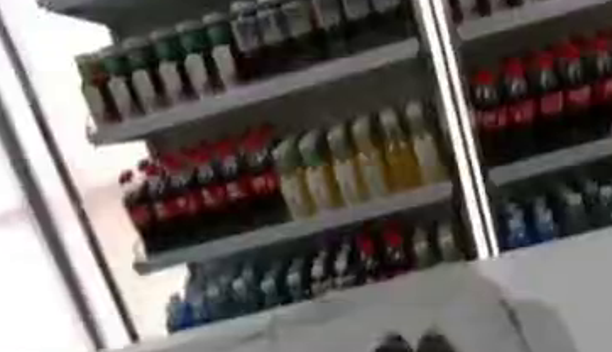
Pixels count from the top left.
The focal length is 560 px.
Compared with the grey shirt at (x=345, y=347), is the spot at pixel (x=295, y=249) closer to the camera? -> No.
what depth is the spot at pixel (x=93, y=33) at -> It's about 2.1m away.
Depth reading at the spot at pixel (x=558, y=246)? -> The camera is 0.6m from the spot at pixel (x=558, y=246).
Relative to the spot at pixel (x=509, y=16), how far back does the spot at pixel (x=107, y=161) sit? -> Depth difference is 0.9m.
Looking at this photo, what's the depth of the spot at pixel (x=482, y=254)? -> Estimated at 1.3m.
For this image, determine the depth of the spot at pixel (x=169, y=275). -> Around 2.3m.
